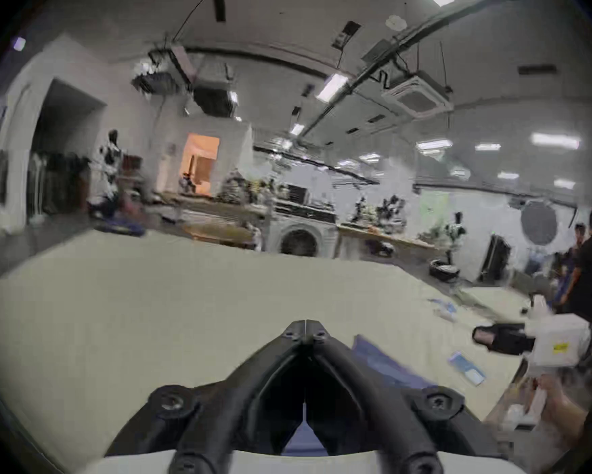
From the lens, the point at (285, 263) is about 1017 millimeters away.
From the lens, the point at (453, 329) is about 548 millimeters away.
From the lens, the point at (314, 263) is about 1114 millimeters away.
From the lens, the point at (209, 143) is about 5489 millimeters away.
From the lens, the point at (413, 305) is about 748 millimeters away.
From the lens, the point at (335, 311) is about 634 millimeters away.
